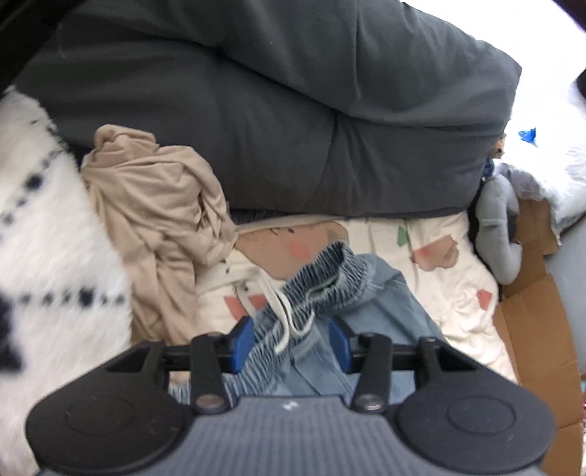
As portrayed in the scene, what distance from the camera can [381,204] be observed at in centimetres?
49.1

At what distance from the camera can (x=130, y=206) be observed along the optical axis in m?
0.211

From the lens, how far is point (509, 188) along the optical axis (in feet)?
1.828

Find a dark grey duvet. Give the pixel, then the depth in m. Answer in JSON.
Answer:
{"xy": [256, 109], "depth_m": 0.287}

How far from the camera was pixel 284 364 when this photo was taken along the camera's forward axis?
0.998ft

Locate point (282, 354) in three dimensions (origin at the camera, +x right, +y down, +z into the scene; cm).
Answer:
(-0.9, 11.0, 29.7)

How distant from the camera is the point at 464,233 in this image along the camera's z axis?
581mm

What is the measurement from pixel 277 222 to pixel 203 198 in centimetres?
16.7

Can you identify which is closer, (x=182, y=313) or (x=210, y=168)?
(x=182, y=313)

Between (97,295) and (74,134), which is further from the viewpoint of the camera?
(74,134)

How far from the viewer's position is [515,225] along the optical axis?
0.614m

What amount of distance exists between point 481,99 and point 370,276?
397 millimetres

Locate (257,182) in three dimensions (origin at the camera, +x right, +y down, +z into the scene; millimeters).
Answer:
(-45, -105, 358)

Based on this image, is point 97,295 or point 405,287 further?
point 405,287

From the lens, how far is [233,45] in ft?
0.709

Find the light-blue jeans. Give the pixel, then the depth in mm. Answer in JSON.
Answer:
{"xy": [340, 271], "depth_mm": 350}

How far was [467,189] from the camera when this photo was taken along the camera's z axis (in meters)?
0.517

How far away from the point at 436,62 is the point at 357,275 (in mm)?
351

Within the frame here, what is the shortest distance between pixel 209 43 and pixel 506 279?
0.831 m
